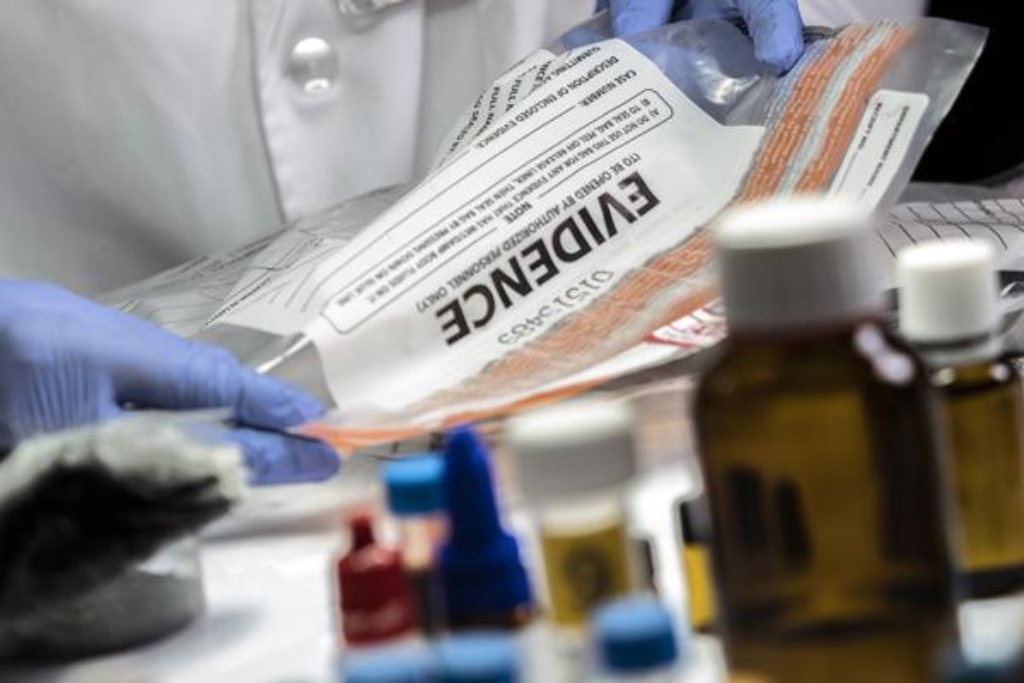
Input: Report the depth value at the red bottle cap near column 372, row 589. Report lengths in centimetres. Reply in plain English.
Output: The red bottle cap near column 372, row 589 appears at a camera distance of 54.4 cm.
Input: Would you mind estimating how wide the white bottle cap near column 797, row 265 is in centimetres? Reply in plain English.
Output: Side to side, the width of the white bottle cap near column 797, row 265 is about 3.0 cm.
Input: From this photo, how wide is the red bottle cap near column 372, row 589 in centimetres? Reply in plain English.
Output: To fit around the red bottle cap near column 372, row 589, the fingers should spread 1.4 cm.
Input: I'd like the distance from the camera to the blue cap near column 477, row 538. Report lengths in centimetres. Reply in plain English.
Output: The camera depth at the blue cap near column 477, row 538 is 54.1 cm.
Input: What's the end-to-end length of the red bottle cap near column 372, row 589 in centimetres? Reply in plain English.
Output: At full length, the red bottle cap near column 372, row 589 measures close to 2.7 cm.
